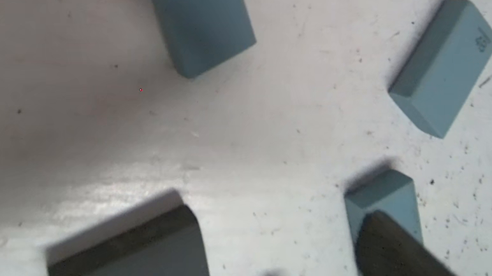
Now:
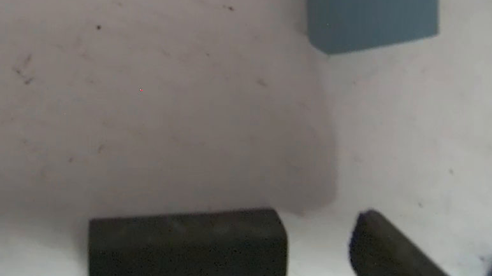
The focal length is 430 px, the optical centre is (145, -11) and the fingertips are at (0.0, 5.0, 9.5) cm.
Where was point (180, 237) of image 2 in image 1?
[121, 251]
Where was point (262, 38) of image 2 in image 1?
[144, 80]
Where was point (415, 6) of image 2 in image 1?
[239, 27]
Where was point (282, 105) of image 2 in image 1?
[171, 124]
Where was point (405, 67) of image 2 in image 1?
[246, 69]
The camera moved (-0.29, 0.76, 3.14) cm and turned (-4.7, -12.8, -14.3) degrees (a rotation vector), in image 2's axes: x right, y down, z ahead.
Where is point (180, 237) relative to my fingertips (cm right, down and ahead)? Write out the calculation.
Same point in image 1: (121, 251)
Lens distortion: small
With the camera's turn undone = (121, 251) rotated by (4.7, 12.8, 14.3) degrees = (158, 203)
Disparity in y = 203 - 237 = -34 px
Pixels from centre = 203 - (-11) = 214 px
Depth = (focal length * move down - pixels from centre * move ahead) / disparity = (430 * 0.76 - 214 * 3.14) / (-34) = (326.8 - 671.96) / (-34) = -345.16 / (-34) = 10.2 cm
Right of the camera ≈ 0.8 cm
Down from the camera ≈ 5.6 cm
Offset = (right, down, depth) - fingertips = (0.8, 5.6, 10.2) - (0.0, 5.0, 9.5) = (0.8, 0.6, 0.7) cm
Between the fingers? yes
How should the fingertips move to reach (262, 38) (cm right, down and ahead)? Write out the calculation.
Same point in image 1: (144, 80)
Lens distortion: small
With the camera's turn undone = (144, 80) rotated by (4.7, 12.8, 14.3) degrees = (222, 54)
Disparity in x = 222 - 262 = -40 px
Pixels from centre = 222 - 145 = 77 px
Depth = (focal length * move right - pixels from centre * move ahead) / disparity = (430 * (-0.29) - 77 * 3.14) / (-40) = (-124.7 - 241.78) / (-40) = -366.48 / (-40) = 9.2 cm
Right of the camera = (x - centre x) * depth / focal length = (262 - 145) * 9.2 / 430 = 2.5 cm
Down from the camera = (y - centre y) * depth / focal length = (38 - (-11)) * 9.2 / 430 = 1.0 cm
Offset = (right, down, depth) - fingertips = (2.5, 1.0, 9.2) - (0.0, 5.0, 9.5) = (2.5, -4.0, -0.3) cm
Between the fingers? no
